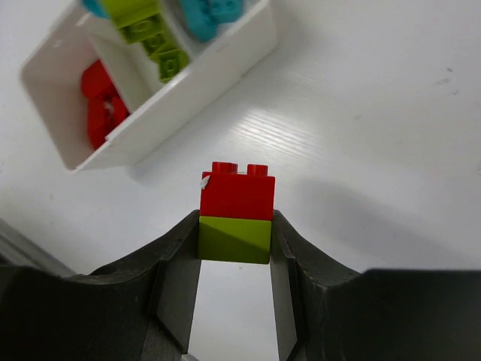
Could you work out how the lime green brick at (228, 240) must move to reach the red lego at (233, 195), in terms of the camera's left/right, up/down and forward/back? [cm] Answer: 0.2 centimetres right / 1.9 centimetres up / 0.0 centimetres forward.
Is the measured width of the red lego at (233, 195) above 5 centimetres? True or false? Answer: False.
